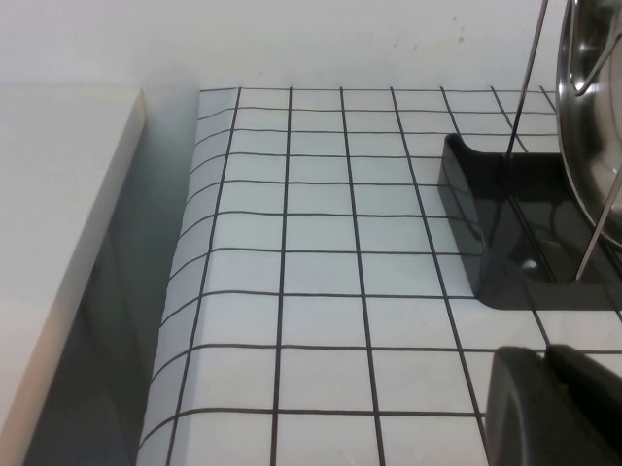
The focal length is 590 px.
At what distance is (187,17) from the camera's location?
557 mm

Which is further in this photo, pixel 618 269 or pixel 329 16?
pixel 329 16

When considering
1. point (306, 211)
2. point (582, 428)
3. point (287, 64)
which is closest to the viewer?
point (582, 428)

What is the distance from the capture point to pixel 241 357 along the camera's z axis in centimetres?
31.9

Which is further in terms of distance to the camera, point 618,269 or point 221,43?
point 221,43

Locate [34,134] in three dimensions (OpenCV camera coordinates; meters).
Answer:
(-0.236, -0.092, 0.512)

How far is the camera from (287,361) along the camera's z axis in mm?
318

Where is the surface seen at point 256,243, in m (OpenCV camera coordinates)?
(-0.035, 0.002, 0.395)

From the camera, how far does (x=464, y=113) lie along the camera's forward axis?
0.56 meters

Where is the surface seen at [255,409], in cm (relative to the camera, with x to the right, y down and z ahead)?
(-2.6, 8.4, 29.4)

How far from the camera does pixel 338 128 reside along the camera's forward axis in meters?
0.53

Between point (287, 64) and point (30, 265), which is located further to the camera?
point (287, 64)

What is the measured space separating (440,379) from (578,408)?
23.3 cm

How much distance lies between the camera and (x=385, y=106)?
56.8 cm

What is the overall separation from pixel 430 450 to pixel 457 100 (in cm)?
39.7

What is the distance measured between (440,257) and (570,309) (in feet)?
0.27

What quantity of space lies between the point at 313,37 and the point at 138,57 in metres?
0.17

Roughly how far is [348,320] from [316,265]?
5.1 cm

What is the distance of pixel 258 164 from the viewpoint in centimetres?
47.5

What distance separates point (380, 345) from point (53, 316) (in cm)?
19.1

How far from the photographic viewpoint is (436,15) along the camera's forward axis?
1.848 feet

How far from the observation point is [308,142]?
20.04 inches

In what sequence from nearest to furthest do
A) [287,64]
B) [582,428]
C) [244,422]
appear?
[582,428]
[244,422]
[287,64]
